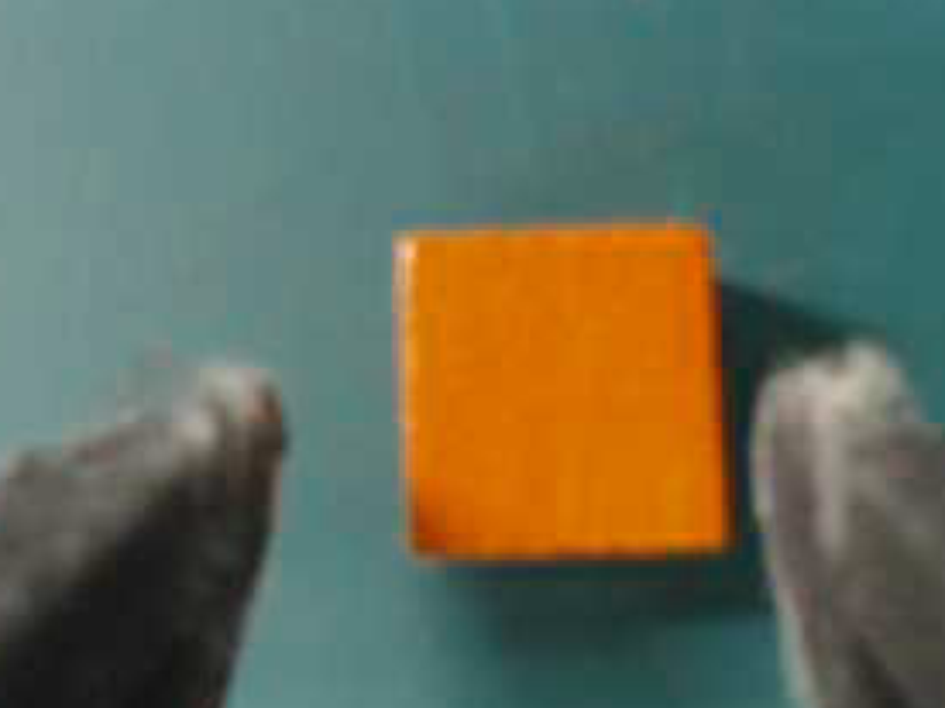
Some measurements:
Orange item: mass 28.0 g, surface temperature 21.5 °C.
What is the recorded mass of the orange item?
The recorded mass of the orange item is 28.0 g.

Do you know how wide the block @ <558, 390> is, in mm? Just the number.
24

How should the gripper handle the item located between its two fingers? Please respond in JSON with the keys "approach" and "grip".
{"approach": "centre the fingers on two opposite sides before closing", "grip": "close evenly and gently until both fingers make contact"}

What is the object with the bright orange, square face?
It appears to be a plain orange block.

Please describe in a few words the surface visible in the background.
A plain, smooth teal surface.

